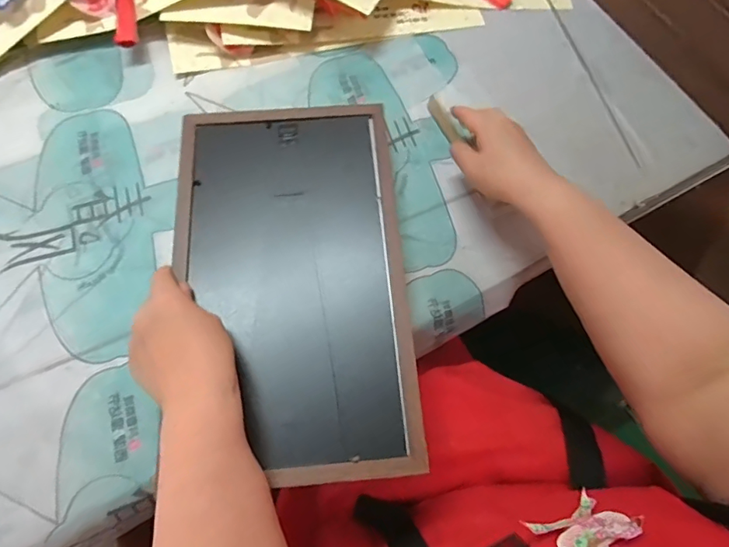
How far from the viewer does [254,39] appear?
568 mm

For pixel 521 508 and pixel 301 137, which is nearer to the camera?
pixel 521 508

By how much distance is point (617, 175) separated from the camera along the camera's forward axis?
0.52 metres

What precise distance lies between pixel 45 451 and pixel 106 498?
6.8cm

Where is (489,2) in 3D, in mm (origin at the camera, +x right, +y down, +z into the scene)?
(162, -351, 618)

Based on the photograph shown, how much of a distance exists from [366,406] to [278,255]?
0.497 feet

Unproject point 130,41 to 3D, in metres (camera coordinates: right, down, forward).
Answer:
(-0.265, -0.263, 0.541)

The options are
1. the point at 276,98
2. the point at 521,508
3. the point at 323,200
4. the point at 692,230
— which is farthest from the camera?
the point at 692,230

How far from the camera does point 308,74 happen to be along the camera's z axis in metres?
0.56

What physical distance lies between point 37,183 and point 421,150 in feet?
1.33

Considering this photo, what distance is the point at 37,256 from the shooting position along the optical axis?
464 mm

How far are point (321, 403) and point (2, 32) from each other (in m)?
0.57

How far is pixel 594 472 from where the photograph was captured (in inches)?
17.12

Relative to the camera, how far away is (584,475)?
43.5 cm

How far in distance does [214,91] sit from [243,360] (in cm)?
33.1

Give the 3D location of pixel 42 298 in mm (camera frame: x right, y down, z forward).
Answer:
(-304, 24, 450)

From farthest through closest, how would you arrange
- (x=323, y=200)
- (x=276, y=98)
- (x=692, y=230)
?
(x=692, y=230)
(x=276, y=98)
(x=323, y=200)

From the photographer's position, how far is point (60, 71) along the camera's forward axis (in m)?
0.56

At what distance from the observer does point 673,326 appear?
0.35 meters

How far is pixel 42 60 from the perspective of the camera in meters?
0.56

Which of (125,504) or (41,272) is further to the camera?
(41,272)

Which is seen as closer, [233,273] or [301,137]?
[233,273]

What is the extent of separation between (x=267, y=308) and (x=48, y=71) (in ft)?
1.39
